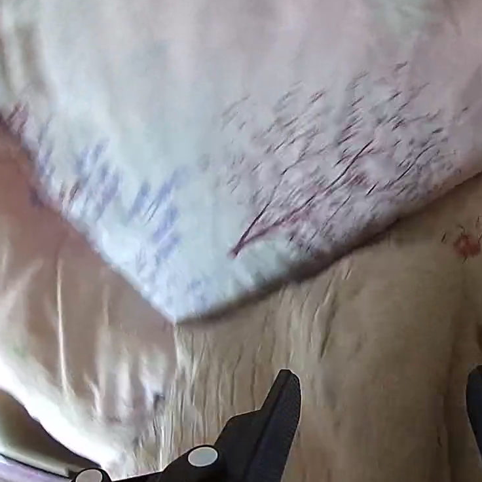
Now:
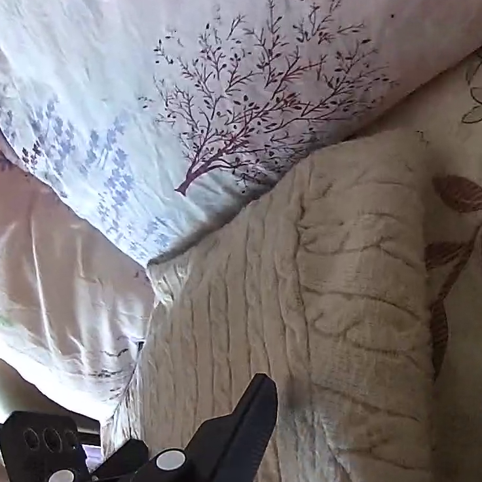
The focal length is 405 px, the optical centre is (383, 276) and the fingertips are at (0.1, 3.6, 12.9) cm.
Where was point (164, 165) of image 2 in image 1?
[218, 227]
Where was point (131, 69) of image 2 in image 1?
[196, 126]
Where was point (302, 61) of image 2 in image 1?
[376, 144]
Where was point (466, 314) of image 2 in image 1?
out of view
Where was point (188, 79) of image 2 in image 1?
[257, 146]
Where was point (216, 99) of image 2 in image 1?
[284, 170]
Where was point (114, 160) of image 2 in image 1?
[163, 215]
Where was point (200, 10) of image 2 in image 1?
[276, 80]
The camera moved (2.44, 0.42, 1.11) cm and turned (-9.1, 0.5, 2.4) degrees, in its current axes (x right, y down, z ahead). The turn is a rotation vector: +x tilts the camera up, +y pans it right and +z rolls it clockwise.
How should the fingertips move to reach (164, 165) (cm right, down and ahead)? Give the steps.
In image 1: (218, 227)
Lens distortion: too large to triangulate
Depth by eye: about 19.1 cm
Right of the camera: about -11.9 cm
Down from the camera: about -6.0 cm
Offset = (right, down, depth) - fingertips = (-11.9, -6.0, 19.1) - (0.1, 3.6, 12.9) = (-12.0, -9.6, 6.2) cm
Is that point where the fingertips would close? no
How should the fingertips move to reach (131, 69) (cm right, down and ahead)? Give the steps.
In image 1: (196, 126)
Lens distortion: too large to triangulate
Depth by eye: about 14.6 cm
Right of the camera: about -11.9 cm
Down from the camera: about -9.8 cm
Offset = (right, down, depth) - fingertips = (-11.9, -9.8, 14.6) - (0.1, 3.6, 12.9) = (-12.0, -13.4, 1.7) cm
Is that point where the fingertips would close? no
